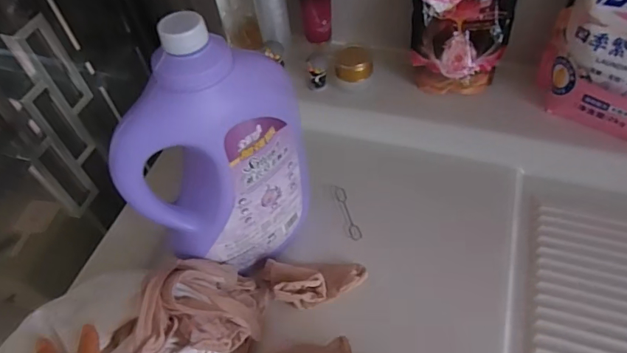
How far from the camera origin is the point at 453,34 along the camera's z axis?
58.9 cm

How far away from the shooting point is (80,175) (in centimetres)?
53.6

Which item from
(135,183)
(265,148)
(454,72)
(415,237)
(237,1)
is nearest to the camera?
(135,183)

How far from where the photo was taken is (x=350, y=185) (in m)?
0.588

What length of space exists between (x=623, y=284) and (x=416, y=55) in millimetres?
359

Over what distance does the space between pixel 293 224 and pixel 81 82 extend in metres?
0.281

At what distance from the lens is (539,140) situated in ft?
1.942

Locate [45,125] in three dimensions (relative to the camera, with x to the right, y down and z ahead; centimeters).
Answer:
(-27.5, -5.3, 47.4)

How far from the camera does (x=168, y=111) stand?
354 millimetres

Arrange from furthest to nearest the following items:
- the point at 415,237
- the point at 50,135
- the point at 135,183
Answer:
the point at 415,237 > the point at 50,135 > the point at 135,183

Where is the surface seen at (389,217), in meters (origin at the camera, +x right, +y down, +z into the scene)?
(0.093, 0.050, 0.560)

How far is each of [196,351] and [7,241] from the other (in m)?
0.921

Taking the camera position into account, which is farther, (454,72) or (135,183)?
(454,72)

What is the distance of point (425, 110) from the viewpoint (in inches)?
25.37

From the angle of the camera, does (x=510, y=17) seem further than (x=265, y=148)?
Yes

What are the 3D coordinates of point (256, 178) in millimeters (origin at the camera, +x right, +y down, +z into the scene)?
(-53, 2, 425)

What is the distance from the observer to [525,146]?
0.597 metres

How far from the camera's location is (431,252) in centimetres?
52.9

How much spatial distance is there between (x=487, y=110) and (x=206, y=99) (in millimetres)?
415

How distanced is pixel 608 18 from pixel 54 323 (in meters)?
0.633

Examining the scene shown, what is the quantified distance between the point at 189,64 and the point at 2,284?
122.0 centimetres

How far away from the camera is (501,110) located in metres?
0.616

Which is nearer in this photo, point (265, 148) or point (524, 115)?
point (265, 148)
